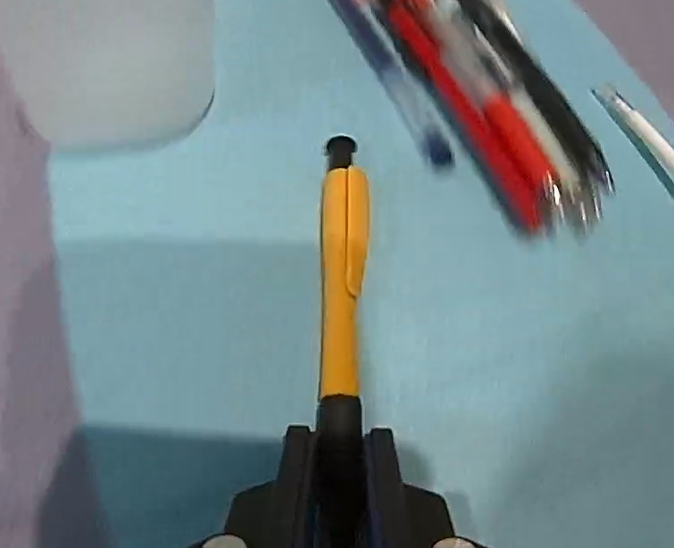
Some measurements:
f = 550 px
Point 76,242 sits 5.7 inches from the camera.
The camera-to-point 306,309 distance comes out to 5.7 inches.
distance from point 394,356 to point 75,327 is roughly 3.3 inches
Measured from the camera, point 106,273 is 5.6 inches away.
